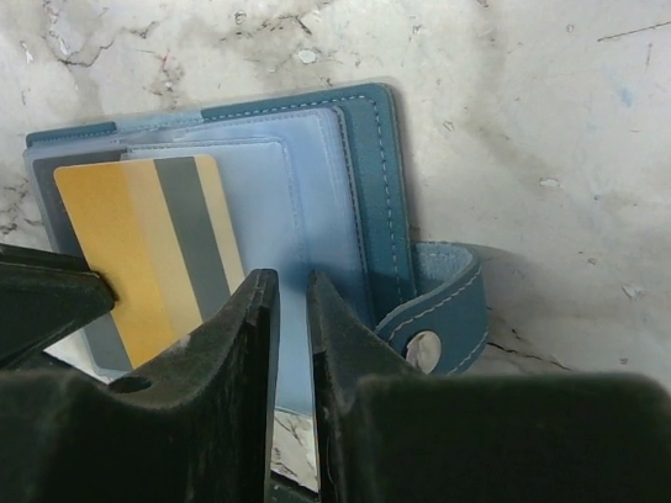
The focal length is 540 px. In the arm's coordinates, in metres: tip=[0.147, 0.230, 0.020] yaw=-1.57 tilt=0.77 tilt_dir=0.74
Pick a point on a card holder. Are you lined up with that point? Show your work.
Card holder: at (318, 206)
Going straight down, the gripper lands at: (294, 281)
Gap right in the picture ≈ 0.007 m
Gap up in the picture ≈ 0.023 m
Picture right, in the arm's axes = (cos(yaw), sin(yaw)) = (cos(-1.57), sin(-1.57)) = (0.001, -1.000)
Picture up, in the arm's axes = (-sin(yaw), cos(yaw)) = (1.000, 0.001)
Move = gap right * picture right + gap up * picture up = 0.007 * (0.001, -1.000) + 0.023 * (1.000, 0.001) = (0.023, -0.007) m
New position = tip + move = (0.147, 0.230) + (0.023, -0.007) = (0.170, 0.223) m
Length of the move = sqrt(0.023^2 + (-0.007)^2) = 0.024 m
Lined up (within 0.02 m)? 0.024 >= 0.02, so no
